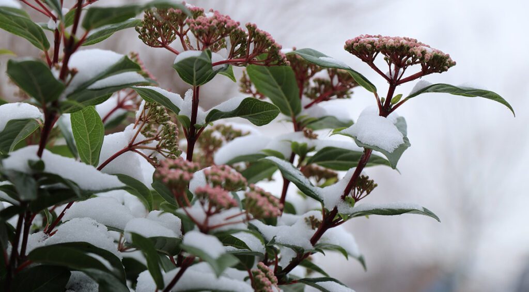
**Question:** What distance separates the green leaf at column 462, row 92 from the camera? Tell me briefly.
**Answer:** Somewhere near 0.403 m.

**Question:** Looking at this photo, is the flower cluster at column 400, row 52 farther from the camera than the surface at column 29, row 68?
**Answer:** yes

**Question:** depth from camera for the surface at column 242, row 34
Tell me briefly.
**Answer:** Looks like 0.384 m.

**Question:** Camera-to-surface at column 329, row 209 range? Tell me briefly.
**Answer:** 0.414 m.

**Question:** Camera distance of the surface at column 418, row 56? Tell me briefly.
**Answer:** Close to 0.384 m.

**Question:** Find the real distance, not the image one, between the green leaf at column 462, row 92 and the flower cluster at column 400, row 52. Answer in a sentence.
**Answer:** It's about 0.045 m.

**Question:** How far are the surface at column 418, row 56 and the surface at column 242, row 34 from each other? Tell me briefly.
**Answer:** Estimated: 0.097 m.

